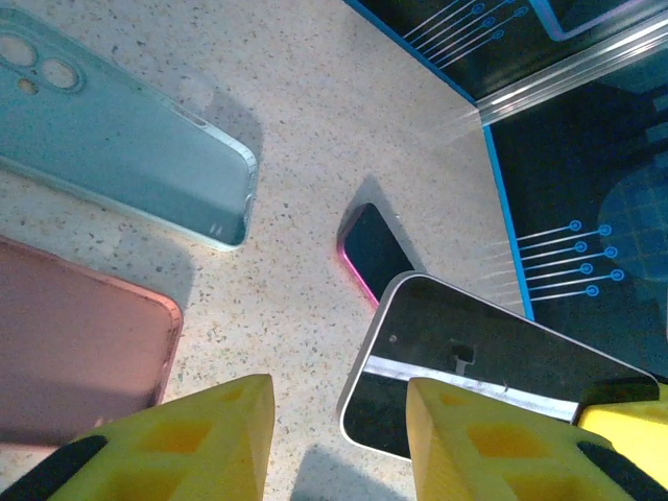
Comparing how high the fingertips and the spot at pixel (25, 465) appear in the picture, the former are higher.
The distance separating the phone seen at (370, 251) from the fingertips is 0.258 meters.
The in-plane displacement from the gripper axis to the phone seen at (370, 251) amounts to 0.025 meters right and 0.086 meters down.
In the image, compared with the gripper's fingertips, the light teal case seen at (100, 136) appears higher.
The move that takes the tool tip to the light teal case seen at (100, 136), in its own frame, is 0.123 meters left, 0.031 meters up and 0.140 meters forward.
